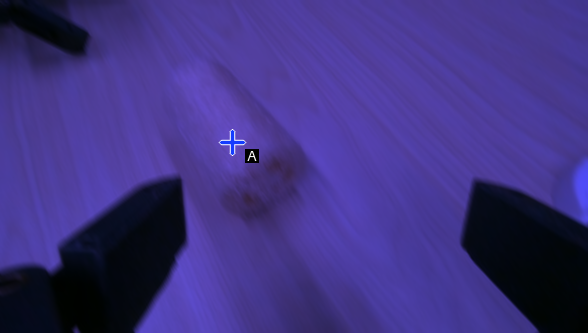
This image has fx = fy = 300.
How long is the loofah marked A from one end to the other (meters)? 0.087 meters
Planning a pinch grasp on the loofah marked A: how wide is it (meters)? 0.041 meters
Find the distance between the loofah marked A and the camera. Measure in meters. 0.136 meters
